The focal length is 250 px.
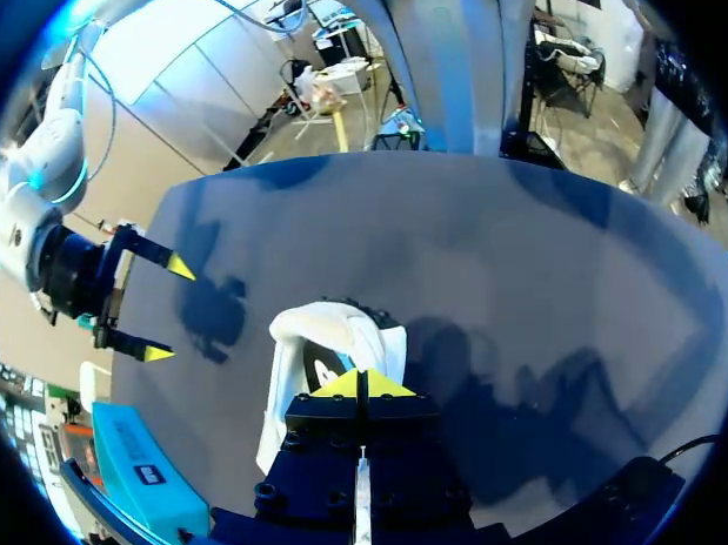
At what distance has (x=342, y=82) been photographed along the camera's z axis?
1.645 metres

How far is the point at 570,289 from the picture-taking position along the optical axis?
0.614 ft

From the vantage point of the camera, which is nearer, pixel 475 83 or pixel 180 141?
pixel 475 83

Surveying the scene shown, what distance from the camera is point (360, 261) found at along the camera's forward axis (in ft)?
0.910

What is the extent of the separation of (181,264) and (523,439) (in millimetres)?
387

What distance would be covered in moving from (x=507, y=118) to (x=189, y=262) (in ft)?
2.736

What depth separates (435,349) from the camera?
0.716ft

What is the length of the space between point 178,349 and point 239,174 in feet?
1.206

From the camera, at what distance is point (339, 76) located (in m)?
1.579

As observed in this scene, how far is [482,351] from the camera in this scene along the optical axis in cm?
20.3

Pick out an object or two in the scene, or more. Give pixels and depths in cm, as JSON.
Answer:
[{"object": "white shoe", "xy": [325, 338], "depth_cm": 14.1}]

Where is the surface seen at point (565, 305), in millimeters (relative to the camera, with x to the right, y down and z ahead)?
(199, 33, 185)

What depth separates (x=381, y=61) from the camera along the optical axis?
77.37 inches

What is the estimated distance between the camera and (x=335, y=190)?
1.076 feet

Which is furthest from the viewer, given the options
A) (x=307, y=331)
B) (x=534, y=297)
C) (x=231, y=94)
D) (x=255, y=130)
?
(x=255, y=130)

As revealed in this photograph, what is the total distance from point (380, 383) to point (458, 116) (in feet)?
2.020

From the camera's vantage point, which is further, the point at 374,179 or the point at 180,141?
the point at 180,141

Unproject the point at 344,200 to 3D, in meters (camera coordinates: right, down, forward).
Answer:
(-0.026, -0.095, 0.317)
